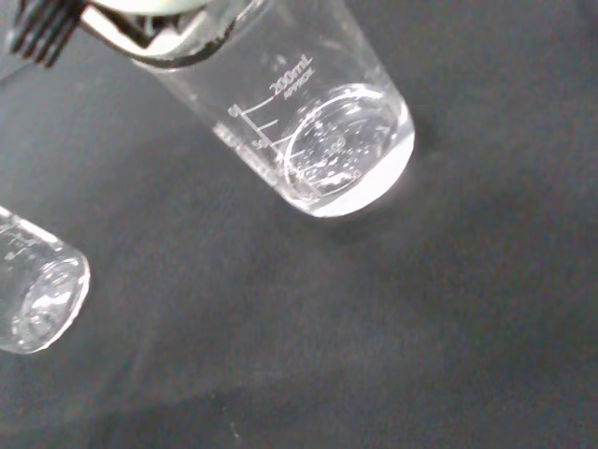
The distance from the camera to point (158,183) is 32.0 centimetres.
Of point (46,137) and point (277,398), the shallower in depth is point (277,398).
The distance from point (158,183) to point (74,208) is 7.2 centimetres.
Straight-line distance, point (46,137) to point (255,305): 27.7 centimetres.
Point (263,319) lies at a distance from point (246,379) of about 2.4 centimetres.
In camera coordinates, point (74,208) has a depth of 35.6 centimetres.
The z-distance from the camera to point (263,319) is 22.9 centimetres.
